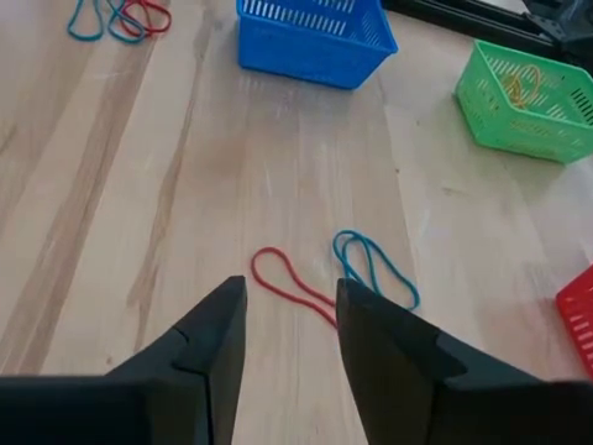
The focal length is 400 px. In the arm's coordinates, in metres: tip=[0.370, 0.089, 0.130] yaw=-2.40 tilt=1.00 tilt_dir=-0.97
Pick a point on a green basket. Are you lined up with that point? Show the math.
Green basket: at (567, 124)
Spot straight below the gripper: (223, 403)
Offset right in the image: about 0.311 m
Offset up in the image: about 0.249 m
Image right, in the arm's axes = (cos(yaw), sin(yaw)) = (cos(-2.40), sin(-2.40)) = (-0.737, -0.675)
Image up, in the arm's axes = (-sin(yaw), cos(yaw)) = (0.675, -0.737)
Move = offset right * image right + offset up * image up = 0.311 * (-0.737, -0.675) + 0.249 * (0.675, -0.737) = (-0.061, -0.393) m
Goal = tip + move = (0.370, 0.089) + (-0.061, -0.393) = (0.309, -0.304) m
Length of the move = sqrt((-0.061)^2 + (-0.393)^2) = 0.398 m
Lined up (within 0.02 m)? 0.398 >= 0.02, so no
